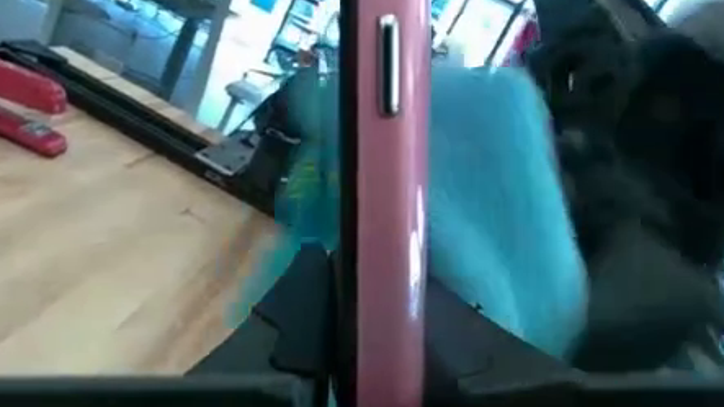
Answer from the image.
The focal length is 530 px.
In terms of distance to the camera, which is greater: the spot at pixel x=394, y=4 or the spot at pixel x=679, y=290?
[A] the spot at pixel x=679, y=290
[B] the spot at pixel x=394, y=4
A

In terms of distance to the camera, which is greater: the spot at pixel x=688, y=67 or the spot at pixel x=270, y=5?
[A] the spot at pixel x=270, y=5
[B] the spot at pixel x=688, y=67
A

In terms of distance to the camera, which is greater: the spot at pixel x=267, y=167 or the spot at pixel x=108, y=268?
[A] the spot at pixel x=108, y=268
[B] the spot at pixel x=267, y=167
B

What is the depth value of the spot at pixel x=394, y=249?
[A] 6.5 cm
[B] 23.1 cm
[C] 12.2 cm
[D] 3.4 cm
A

